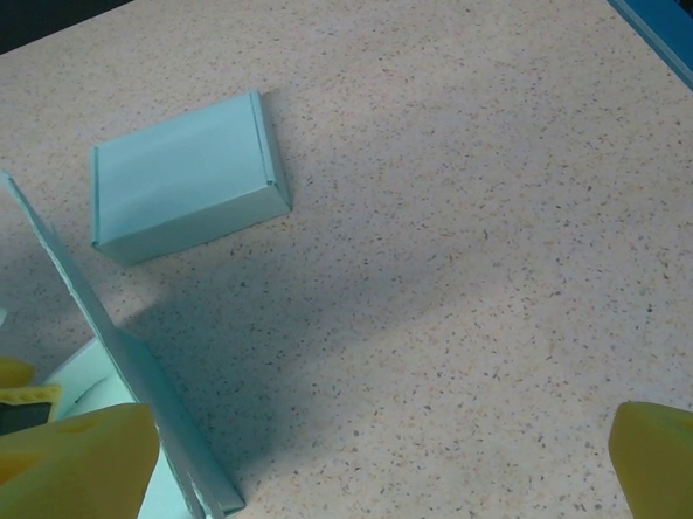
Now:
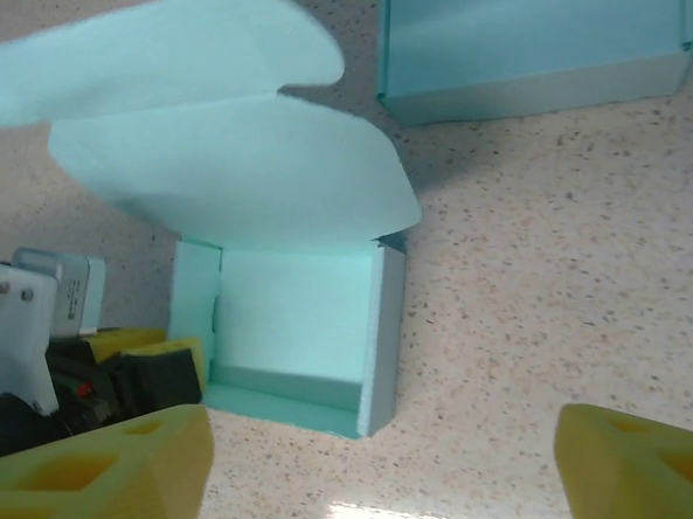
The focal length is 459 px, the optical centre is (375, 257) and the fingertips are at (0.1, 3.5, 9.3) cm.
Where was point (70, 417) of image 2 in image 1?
out of view
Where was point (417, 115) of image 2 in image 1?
[131, 255]
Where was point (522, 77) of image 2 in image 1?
[187, 214]
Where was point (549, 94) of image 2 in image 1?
[215, 223]
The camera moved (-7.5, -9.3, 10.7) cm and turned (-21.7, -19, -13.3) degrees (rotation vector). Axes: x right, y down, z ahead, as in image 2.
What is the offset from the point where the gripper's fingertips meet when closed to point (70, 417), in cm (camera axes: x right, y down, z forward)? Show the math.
In image 1: out of view, so can't triangulate
Depth ≈ 22.3 cm
Right of the camera ≈ -15.0 cm
Down from the camera ≈ 7.9 cm
Offset = (right, down, depth) - fingertips = (-15.0, 7.9, 22.3) - (0.1, 3.5, 9.3) = (-15.1, 4.4, 13.0) cm
Between the fingers? no
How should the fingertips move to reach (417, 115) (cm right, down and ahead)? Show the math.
In image 1: (131, 255)
Lens distortion: small
Without the rotation = (131, 255) rotated by (21.7, 19, 13.3) degrees = (316, 43)
Disparity in x = 316 - 417 = -101 px
Pixels from centre = 316 - 375 = -59 px
Depth = (focal length · move right - pixels from centre · move ahead) / disparity = (459 · (-7.5) - (-59) · 10.7) / (-101) = (-3442.5 - (-631.3)) / (-101) = -2811.2 / (-101) = 27.8 cm
Right of the camera = (x - centre x) · depth / focal length = (417 - 375) · 27.8 / 459 = 2.5 cm
Down from the camera = (y - centre y) · depth / focal length = (115 - 257) · 27.8 / 459 = -8.6 cm
Offset = (right, down, depth) - fingertips = (2.5, -8.6, 27.8) - (0.1, 3.5, 9.3) = (2.4, -12.1, 18.5) cm
Between the fingers? no
